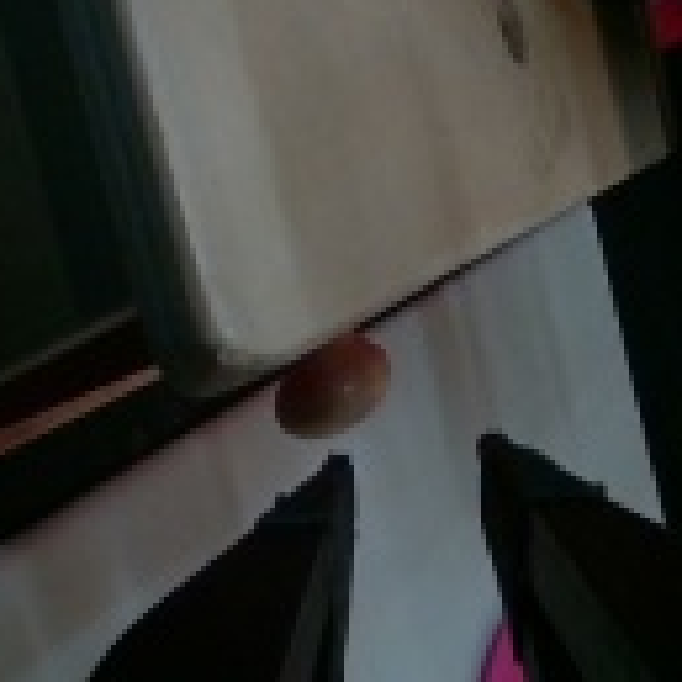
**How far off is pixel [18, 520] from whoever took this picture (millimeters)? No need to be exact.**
170 mm.

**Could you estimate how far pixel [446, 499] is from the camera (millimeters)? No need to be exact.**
252 mm.

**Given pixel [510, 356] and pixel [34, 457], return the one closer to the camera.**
Pixel [34, 457].

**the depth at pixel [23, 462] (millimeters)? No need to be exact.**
171 mm.

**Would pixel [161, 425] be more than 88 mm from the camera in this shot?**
Yes.

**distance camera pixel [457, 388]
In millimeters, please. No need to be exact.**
265 mm.

